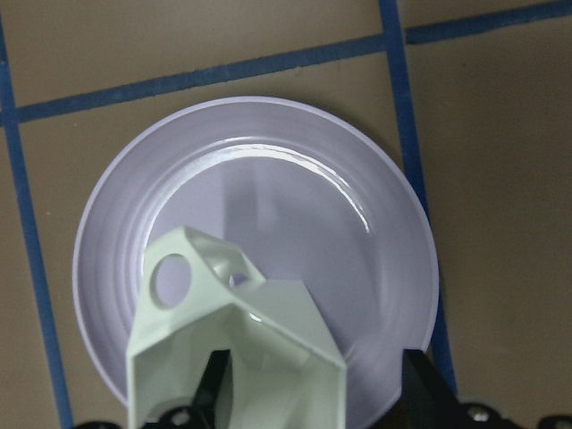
(1) how about the surface at (418, 105), is it farther than 50 cm from the camera
Solution: no
(2) How far off is the surface at (116, 336) from whoever took this picture? Reply in plain English.
Solution: The z-distance from the camera to the surface at (116, 336) is 24.2 cm.
(3) Give a pixel on the plate, and its distance along the optical axis in centimeters.
Solution: (375, 188), 22.0 cm
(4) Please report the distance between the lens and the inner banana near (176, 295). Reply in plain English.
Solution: I'd need a view that shows the inner banana, and this one doesn't.
